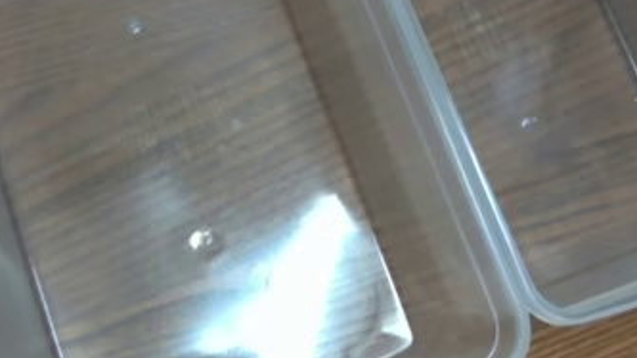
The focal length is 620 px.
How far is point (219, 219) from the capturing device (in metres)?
0.308

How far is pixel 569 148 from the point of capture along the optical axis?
34.4 cm

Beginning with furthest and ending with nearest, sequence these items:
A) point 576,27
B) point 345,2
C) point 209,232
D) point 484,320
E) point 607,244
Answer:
point 576,27 → point 607,244 → point 209,232 → point 345,2 → point 484,320

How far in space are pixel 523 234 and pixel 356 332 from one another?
0.343 feet

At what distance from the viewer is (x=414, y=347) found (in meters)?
0.299

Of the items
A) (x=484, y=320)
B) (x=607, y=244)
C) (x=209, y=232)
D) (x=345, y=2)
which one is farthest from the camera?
(x=607, y=244)

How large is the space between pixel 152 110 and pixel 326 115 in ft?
0.291

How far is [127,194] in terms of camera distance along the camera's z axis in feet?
1.005

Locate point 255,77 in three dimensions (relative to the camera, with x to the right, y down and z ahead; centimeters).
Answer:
(-3.3, -5.3, 33.2)

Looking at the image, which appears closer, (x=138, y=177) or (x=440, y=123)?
(x=440, y=123)

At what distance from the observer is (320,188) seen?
0.319 meters

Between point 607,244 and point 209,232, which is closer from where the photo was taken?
point 209,232

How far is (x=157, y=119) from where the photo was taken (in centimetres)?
31.9

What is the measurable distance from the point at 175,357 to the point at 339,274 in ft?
0.287

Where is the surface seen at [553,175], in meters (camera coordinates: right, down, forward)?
(0.130, -0.002, 0.339)

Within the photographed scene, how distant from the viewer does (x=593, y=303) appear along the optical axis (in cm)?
22.0

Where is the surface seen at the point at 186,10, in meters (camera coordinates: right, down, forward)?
(-0.069, -0.088, 0.337)

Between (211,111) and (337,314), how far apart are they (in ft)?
0.398

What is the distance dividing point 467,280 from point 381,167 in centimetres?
8.7

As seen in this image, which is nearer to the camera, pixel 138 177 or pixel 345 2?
pixel 345 2

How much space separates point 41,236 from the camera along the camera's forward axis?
0.968 feet

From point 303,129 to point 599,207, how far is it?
0.553 ft

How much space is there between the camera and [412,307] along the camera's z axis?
0.304 m
